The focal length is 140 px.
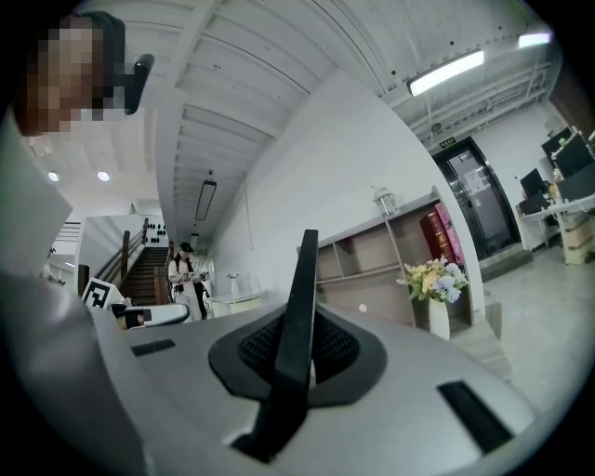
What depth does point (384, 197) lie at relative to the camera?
0.589 metres

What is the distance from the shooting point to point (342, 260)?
2.529 ft

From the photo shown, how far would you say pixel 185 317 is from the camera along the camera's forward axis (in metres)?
0.173

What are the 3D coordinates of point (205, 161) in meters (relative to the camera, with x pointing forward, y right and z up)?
(1.703, -1.407, 1.101)

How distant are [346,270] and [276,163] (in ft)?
4.513

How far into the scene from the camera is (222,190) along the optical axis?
7.922 feet

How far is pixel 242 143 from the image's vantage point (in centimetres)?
163.7

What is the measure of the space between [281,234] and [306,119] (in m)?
1.194

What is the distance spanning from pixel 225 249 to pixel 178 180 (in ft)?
5.546

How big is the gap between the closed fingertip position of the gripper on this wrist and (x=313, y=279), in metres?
0.025

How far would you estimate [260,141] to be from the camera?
1689 mm

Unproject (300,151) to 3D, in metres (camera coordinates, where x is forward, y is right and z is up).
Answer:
(1.204, -0.002, 0.796)

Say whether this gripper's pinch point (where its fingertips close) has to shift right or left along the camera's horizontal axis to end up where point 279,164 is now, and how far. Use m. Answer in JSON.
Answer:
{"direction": "left", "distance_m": 0.233}

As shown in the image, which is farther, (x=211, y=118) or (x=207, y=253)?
(x=207, y=253)

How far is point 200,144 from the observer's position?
142.2 cm

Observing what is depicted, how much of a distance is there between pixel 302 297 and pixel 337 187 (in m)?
0.939

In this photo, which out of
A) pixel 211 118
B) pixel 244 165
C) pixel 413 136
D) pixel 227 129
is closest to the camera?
pixel 413 136

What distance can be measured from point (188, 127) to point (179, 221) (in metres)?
2.655

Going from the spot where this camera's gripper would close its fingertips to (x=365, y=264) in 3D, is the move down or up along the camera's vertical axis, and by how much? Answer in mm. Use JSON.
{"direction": "down", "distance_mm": 116}

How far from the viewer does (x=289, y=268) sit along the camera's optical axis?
1.265m

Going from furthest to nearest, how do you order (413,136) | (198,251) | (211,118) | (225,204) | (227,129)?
(198,251), (225,204), (227,129), (211,118), (413,136)

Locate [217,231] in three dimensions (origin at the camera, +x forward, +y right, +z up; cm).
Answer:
(365.7, -239.3, 13.0)

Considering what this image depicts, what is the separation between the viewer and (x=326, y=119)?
98.2cm

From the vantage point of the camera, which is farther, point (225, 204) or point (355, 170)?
point (225, 204)

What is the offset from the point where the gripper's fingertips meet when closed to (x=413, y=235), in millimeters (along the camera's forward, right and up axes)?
(479, 561, 52)

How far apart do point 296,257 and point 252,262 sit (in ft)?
2.977

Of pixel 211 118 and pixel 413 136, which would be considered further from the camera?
pixel 211 118
